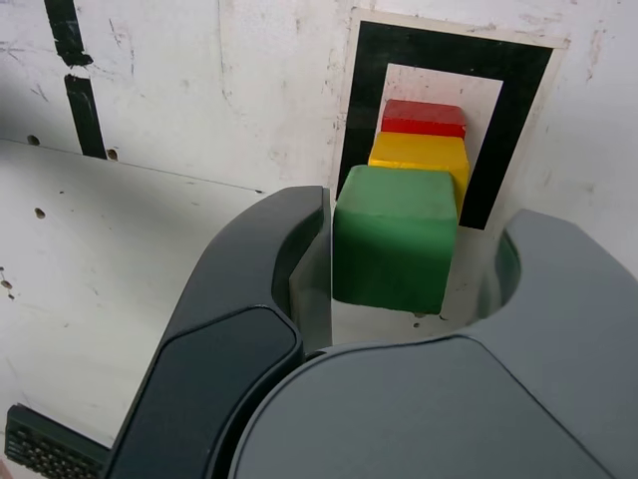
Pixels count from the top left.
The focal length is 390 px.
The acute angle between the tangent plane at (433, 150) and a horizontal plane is 88 degrees.
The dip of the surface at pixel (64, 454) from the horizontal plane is 2 degrees.
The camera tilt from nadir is 33 degrees.
